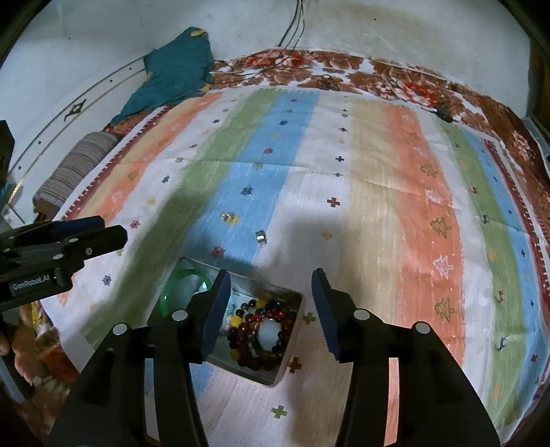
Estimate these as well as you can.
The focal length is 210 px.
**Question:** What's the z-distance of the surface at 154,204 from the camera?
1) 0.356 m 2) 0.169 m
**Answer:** 1

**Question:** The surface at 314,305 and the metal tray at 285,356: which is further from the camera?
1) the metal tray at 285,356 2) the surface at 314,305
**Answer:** 2

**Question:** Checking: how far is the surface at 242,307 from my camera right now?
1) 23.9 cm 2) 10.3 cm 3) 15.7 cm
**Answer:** 1

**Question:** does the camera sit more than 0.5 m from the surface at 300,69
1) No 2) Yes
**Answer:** 2

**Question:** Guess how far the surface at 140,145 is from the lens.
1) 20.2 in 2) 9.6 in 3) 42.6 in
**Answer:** 1

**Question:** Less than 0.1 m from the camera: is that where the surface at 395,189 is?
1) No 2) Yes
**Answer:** 1

